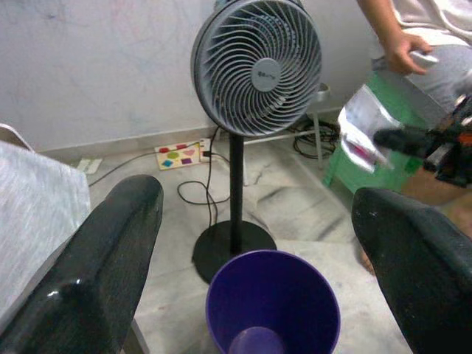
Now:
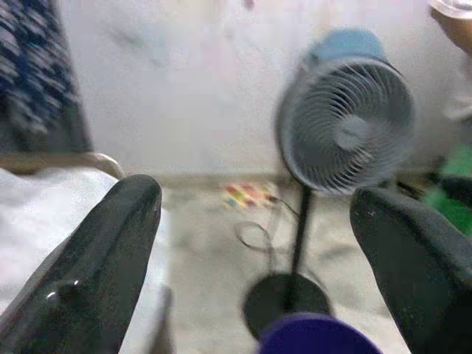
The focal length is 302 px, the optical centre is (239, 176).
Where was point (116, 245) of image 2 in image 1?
on the gripper
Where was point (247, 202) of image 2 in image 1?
[183, 160]
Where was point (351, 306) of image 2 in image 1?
[291, 238]
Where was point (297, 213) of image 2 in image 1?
[230, 161]
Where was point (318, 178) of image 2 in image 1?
[242, 124]
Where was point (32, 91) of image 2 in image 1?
out of view
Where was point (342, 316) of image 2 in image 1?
[283, 247]
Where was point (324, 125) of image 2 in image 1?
[240, 69]
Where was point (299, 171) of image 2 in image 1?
[223, 119]
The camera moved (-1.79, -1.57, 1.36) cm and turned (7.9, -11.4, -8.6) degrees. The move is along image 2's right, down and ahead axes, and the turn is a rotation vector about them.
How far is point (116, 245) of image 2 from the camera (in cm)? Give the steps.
In image 1: it moves with the camera, so can't triangulate
Depth ≈ 6.4 cm
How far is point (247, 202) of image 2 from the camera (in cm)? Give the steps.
In image 1: (183, 160)
Lens distortion: small
Without the rotation = (183, 160) rotated by (-7.9, 11.4, 8.6) degrees = (243, 198)
Parallax in x = 243 - 247 = -4 px, too small to triangulate
Depth ≈ 139.6 cm
